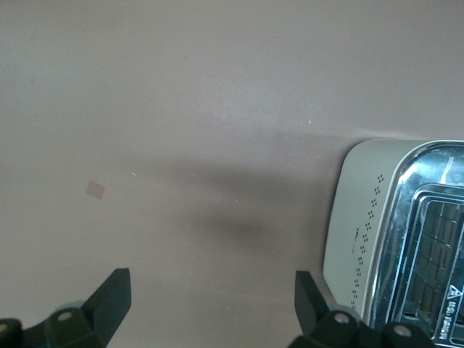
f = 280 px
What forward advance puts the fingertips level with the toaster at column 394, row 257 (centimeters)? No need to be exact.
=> 10 centimeters
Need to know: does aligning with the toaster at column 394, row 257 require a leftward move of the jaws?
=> No
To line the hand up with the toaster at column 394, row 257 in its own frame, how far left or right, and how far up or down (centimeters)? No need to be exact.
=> Right 17 centimeters / down 3 centimeters
